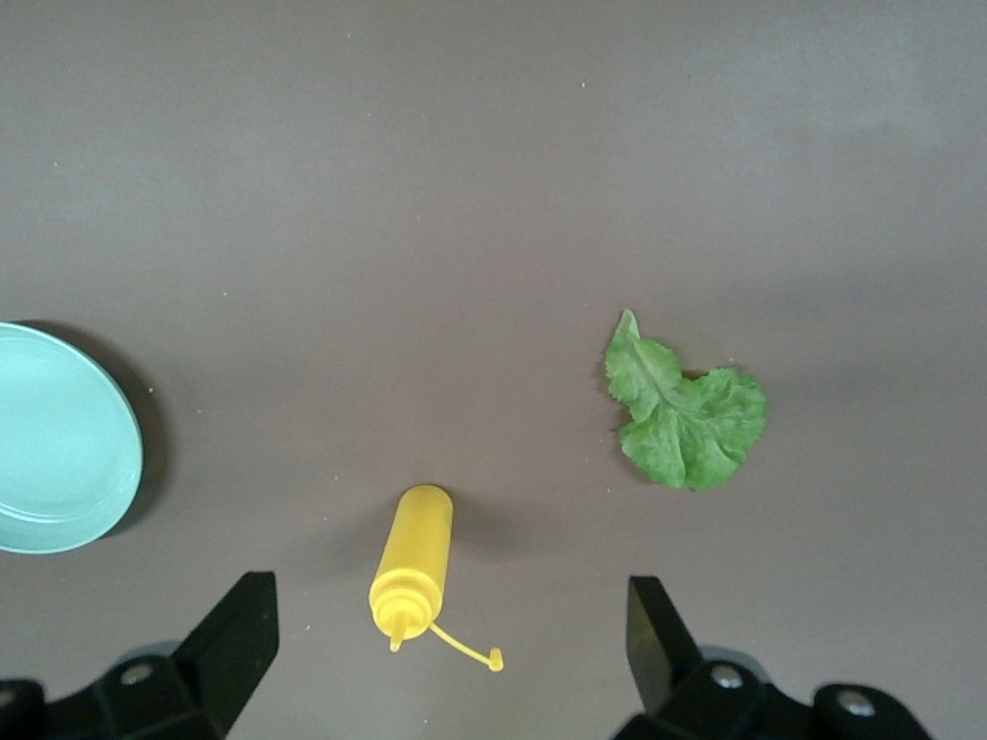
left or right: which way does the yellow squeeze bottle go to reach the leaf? right
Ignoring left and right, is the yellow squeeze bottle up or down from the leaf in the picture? down
